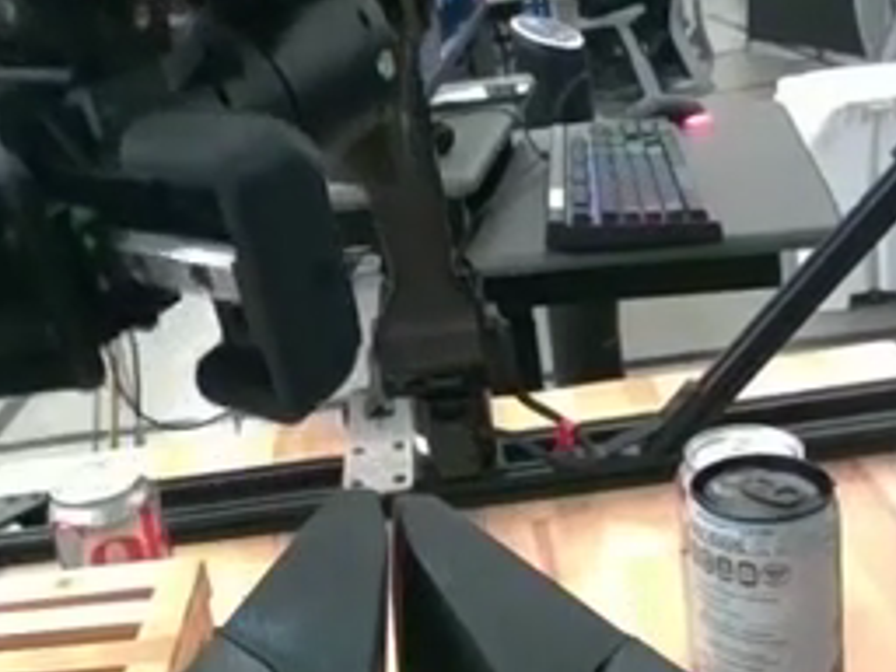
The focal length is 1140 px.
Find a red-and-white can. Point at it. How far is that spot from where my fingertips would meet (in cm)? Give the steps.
Where the fingertips would meet: at (388, 542), depth ≈ 11.0 cm
Red-and-white can: at (106, 509), depth ≈ 64.6 cm
Forward = object depth − fingertip depth = 64.6 − 11.0 = 53.6 cm
Right of the fingertips ≈ -11.0 cm
Down from the fingertips ≈ 7.5 cm
Total distance = √(forward² + right² + down²) = √(53.6² + (-11.0)² + 7.5²) = 55.2 cm
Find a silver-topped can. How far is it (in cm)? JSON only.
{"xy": [768, 509], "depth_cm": 43.8}
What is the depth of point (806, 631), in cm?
44.2
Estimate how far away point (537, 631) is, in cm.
7.5
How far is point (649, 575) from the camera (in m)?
0.68
